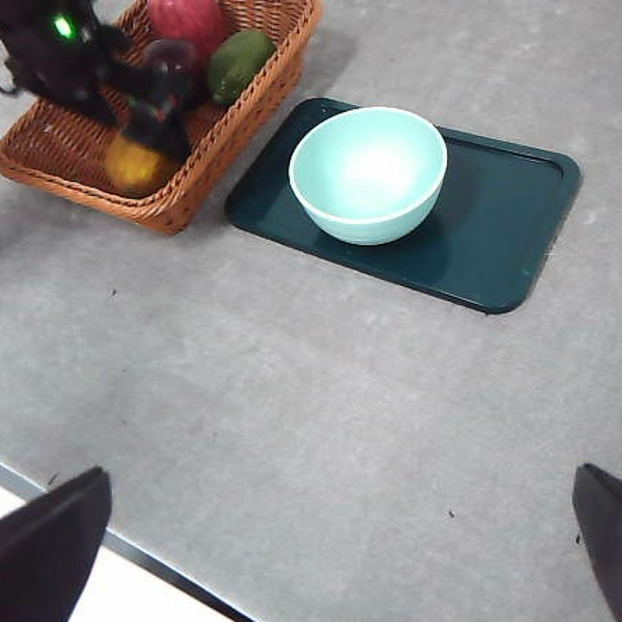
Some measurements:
Find the true width of the green fruit seen at column 244, row 52. [millimetres] Digits only.
42
Depth to the brown wicker basket seen at column 52, row 150, please. [millimetres] Digits only.
576
How long is the green fruit seen at column 244, row 52 from one end to the other, in millimetres? Digits only.
72
